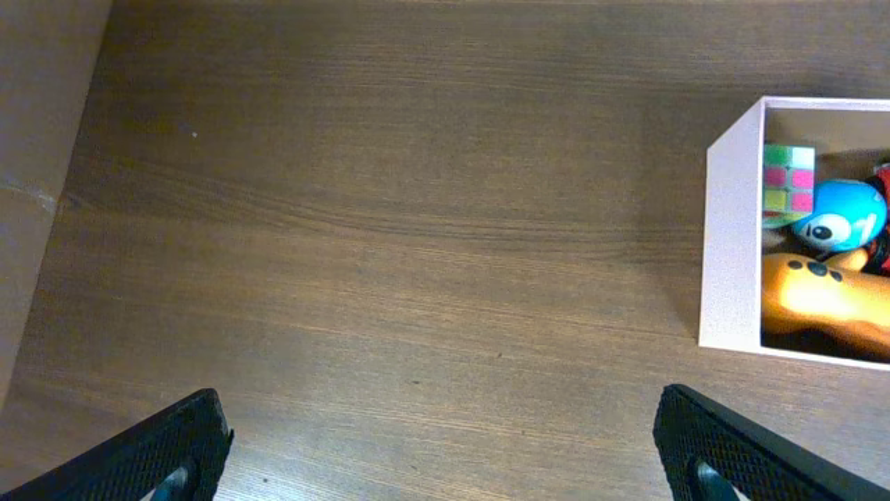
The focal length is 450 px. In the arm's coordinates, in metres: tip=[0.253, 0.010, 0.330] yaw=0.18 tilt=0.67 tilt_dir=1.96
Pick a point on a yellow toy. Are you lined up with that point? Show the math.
Yellow toy: at (826, 298)
Where the gripper would land if it went straight down: (503, 357)
Error right in the image: about 0.241 m
Error up in the image: about 0.048 m
Image right, in the arm's axes = (cos(yaw), sin(yaw)) = (cos(0.18), sin(0.18)) = (0.984, 0.179)
Image up, in the arm's axes = (-sin(yaw), cos(yaw)) = (-0.179, 0.984)
Move = error right * image right + error up * image up = 0.241 * (0.984, 0.179) + 0.048 * (-0.179, 0.984) = (0.229, 0.090) m
New position = tip + move = (0.253, 0.010) + (0.229, 0.090) = (0.482, 0.100) m
Length of the move = sqrt(0.229^2 + 0.090^2) = 0.246 m
Lined up (within 0.02 m)? 0.246 >= 0.02, so no
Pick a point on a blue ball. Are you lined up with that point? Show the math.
Blue ball: at (844, 223)
Where the gripper would land if it went straight down: (503, 357)
Error right in the image: about 0.269 m
Error up in the image: about 0.106 m
Image right, in the arm's axes = (cos(yaw), sin(yaw)) = (cos(0.18), sin(0.18)) = (0.984, 0.179)
Image up, in the arm's axes = (-sin(yaw), cos(yaw)) = (-0.179, 0.984)
Move = error right * image right + error up * image up = 0.269 * (0.984, 0.179) + 0.106 * (-0.179, 0.984) = (0.246, 0.152) m
New position = tip + move = (0.253, 0.010) + (0.246, 0.152) = (0.499, 0.162) m
Length of the move = sqrt(0.246^2 + 0.152^2) = 0.289 m
Lined up (within 0.02 m)? 0.289 >= 0.02, so no
